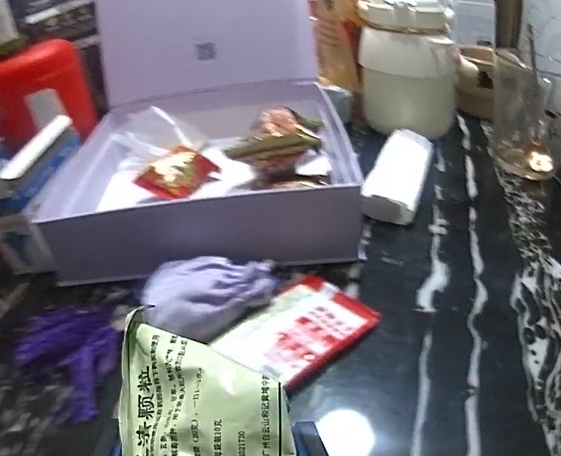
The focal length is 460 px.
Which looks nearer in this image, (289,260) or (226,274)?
(226,274)

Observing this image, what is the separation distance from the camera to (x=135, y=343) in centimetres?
11.3

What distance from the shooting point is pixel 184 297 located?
0.810ft

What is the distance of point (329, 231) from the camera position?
0.968ft

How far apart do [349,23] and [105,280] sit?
34.6cm

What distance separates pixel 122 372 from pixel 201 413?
0.023 meters

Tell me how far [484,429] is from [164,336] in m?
0.174

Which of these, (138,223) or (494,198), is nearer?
(138,223)

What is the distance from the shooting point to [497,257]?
0.304m

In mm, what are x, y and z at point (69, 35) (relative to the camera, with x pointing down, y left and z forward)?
(-225, 221, 436)

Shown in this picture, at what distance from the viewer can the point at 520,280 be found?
284 millimetres

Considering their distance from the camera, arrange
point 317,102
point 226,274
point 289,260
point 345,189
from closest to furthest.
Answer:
point 226,274 → point 345,189 → point 289,260 → point 317,102

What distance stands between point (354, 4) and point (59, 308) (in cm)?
40.0

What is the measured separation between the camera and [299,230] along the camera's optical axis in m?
0.294

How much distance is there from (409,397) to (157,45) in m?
0.408

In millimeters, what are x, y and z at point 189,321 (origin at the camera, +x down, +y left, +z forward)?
(51, 50, 242)

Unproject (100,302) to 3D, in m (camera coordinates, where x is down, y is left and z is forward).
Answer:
(0.049, 0.124, 0.293)

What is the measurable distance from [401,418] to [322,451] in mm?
126

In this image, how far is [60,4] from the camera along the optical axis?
42.2 cm

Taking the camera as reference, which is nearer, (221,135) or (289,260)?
(289,260)

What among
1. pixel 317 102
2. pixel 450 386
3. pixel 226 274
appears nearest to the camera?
pixel 450 386

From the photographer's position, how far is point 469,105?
511 millimetres

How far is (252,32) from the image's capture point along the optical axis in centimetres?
44.3
